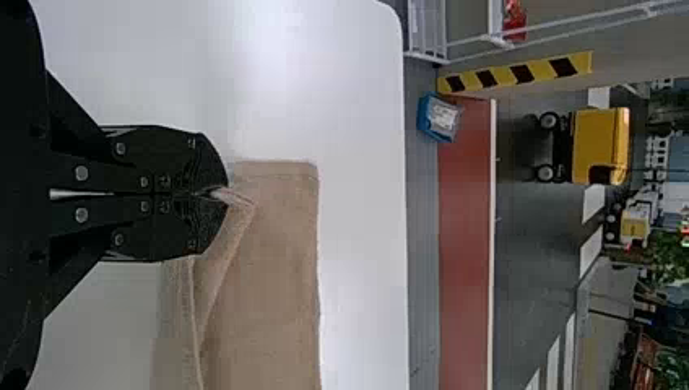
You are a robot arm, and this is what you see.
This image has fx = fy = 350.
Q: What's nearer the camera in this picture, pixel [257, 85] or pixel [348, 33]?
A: pixel [257, 85]
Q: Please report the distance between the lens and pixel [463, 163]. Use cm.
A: 253.4
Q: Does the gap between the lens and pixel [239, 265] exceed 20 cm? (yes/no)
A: Yes
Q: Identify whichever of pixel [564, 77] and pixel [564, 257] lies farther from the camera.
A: pixel [564, 257]
